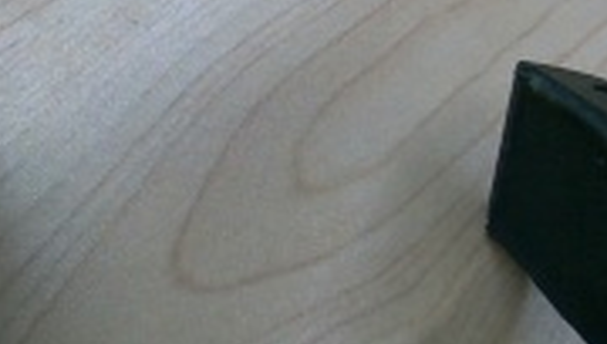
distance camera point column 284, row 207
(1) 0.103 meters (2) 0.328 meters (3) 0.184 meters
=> (1)
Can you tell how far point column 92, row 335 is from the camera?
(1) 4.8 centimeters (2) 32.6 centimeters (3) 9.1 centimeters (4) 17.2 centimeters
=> (3)
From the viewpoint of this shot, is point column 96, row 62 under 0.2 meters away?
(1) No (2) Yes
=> (2)
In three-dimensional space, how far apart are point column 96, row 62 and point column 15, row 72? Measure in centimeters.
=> 1.2 centimeters.
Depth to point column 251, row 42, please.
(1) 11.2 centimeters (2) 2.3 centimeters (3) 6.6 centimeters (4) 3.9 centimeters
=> (1)
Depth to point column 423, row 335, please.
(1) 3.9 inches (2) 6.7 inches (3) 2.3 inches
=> (1)
